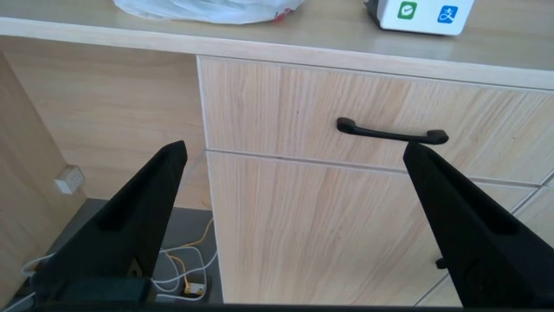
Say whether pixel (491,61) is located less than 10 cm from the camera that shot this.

No.

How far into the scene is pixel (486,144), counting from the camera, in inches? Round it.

13

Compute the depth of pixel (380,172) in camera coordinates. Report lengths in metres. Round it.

0.37

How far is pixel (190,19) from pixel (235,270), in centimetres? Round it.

47

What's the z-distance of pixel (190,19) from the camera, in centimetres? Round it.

29

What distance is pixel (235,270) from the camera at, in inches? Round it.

23

